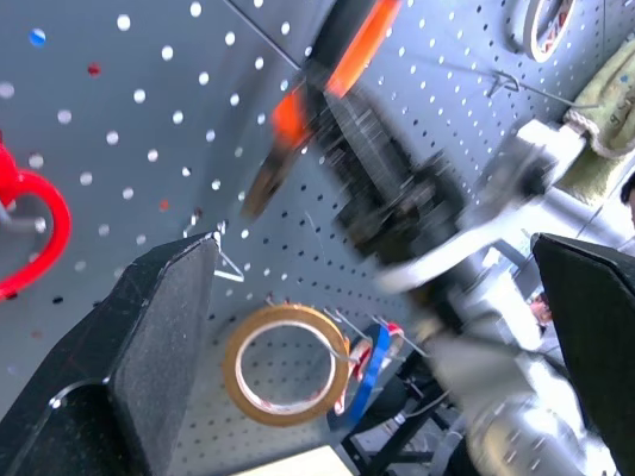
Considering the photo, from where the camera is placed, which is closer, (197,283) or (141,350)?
(141,350)

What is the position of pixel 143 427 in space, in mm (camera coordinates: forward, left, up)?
(68, 25, -27)

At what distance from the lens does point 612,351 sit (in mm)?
76

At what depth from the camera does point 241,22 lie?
0.820 feet

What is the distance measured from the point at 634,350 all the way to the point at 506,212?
0.493ft

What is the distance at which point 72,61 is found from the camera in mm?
207

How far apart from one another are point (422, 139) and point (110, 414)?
0.43 metres

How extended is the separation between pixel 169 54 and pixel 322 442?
60.6 centimetres

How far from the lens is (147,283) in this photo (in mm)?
76

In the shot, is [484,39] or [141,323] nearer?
[141,323]

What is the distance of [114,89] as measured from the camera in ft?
0.74

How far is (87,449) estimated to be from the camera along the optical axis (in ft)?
0.21

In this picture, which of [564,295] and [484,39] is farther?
[484,39]

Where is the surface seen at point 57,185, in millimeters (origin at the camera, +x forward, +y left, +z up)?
(235, 127, 26)

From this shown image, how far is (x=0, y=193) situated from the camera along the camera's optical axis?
0.21m

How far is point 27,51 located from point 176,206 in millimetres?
120

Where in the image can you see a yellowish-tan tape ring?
[286, 364]

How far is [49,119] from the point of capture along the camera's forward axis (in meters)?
0.21
